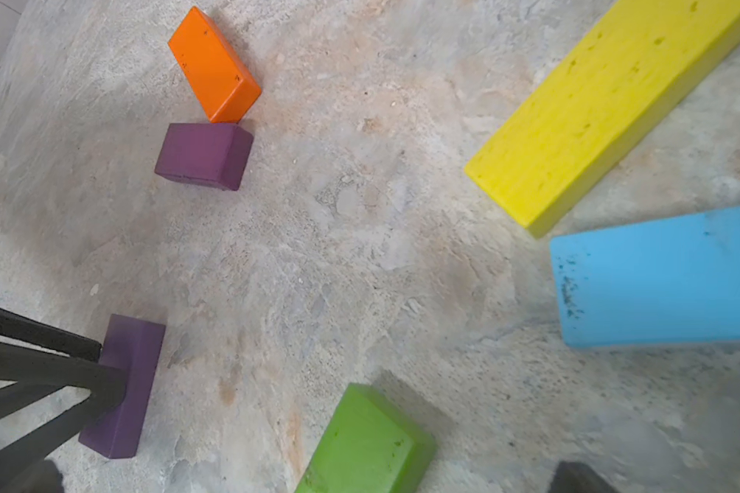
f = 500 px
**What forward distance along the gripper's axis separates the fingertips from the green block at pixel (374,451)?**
Something like 4.5 centimetres.

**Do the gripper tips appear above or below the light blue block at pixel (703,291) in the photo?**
The gripper tips appear below the light blue block at pixel (703,291) in the photo.

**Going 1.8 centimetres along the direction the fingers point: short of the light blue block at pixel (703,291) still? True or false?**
true

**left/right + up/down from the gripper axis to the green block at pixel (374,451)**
It's 2.1 centimetres to the right and 4.8 centimetres down in the gripper's frame.

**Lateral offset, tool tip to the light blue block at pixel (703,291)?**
It's 9.3 centimetres to the right.

